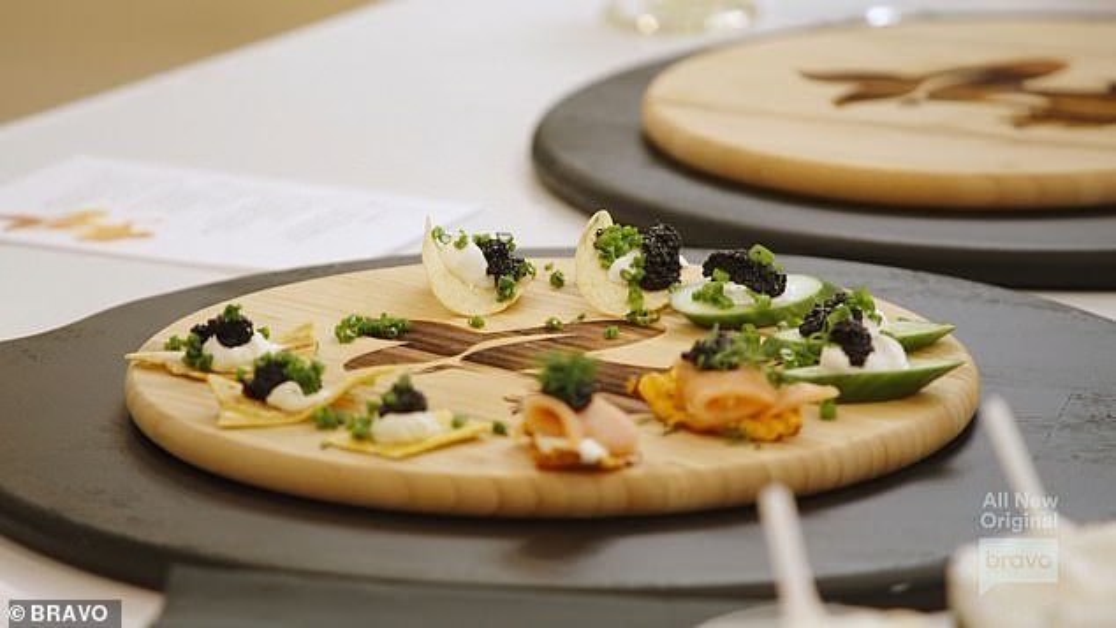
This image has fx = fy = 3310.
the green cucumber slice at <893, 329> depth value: 120 cm
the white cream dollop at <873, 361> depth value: 114 cm
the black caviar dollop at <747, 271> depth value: 124 cm
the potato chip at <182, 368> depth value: 118 cm
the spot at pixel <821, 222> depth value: 145 cm
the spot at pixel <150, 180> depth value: 163 cm
